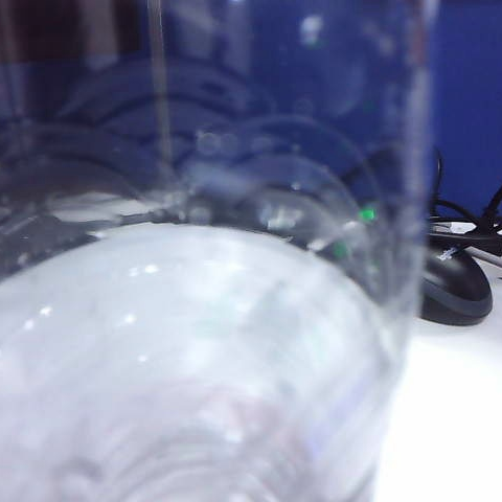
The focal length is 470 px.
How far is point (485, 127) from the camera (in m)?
0.441
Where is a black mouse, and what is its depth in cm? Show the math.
Location: (455, 288)
Edge pixels: (455, 324), (461, 248)
Size in the image = sqrt((461 - 455)^2 + (324 - 248)^2) = 76 px
True size ≈ 4.7 cm
Distance = focal length * true size / size in the image = 470 * 4.7 / 76 = 29.1 cm
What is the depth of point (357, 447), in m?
0.192
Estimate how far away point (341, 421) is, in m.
0.200
